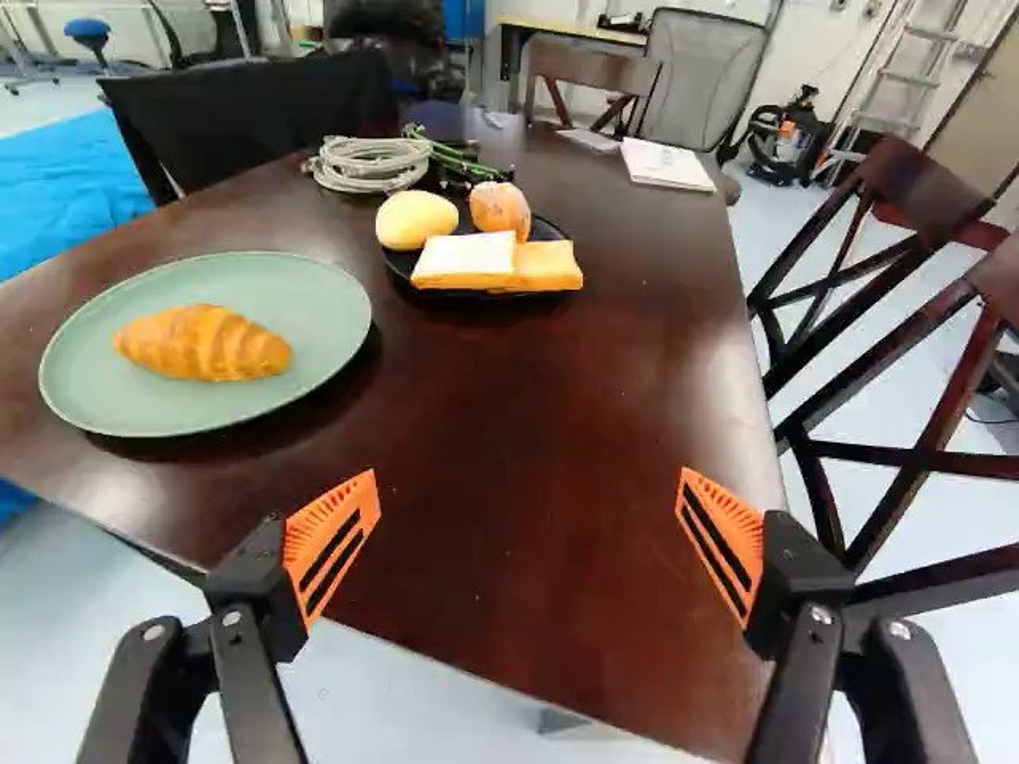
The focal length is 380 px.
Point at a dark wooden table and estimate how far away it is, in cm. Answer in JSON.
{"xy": [543, 479], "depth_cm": 28.2}
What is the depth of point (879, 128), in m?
3.33
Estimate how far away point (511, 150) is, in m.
0.81
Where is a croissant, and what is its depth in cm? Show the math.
Pixel: (206, 343)
Opposite edges: (115, 343), (287, 343)
Span in pixels = 287 - 115 = 172 px
True span ~ 13.3 cm
Depth = focal length * true span / span in pixels = 380 * 13.3 / 172 = 29.4 cm
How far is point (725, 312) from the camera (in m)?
0.47
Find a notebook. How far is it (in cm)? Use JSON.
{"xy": [669, 164], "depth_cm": 82.7}
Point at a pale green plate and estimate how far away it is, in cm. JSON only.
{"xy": [328, 325], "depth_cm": 35.1}
